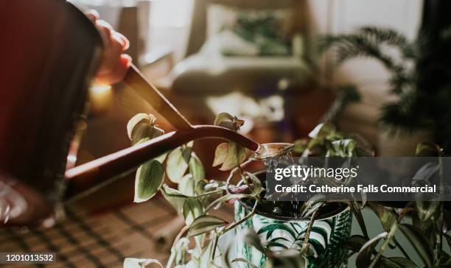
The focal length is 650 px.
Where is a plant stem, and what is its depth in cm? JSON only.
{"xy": [308, 233], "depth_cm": 74.9}
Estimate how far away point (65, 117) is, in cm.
51.4
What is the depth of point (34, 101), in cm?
50.1
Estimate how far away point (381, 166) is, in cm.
93.9
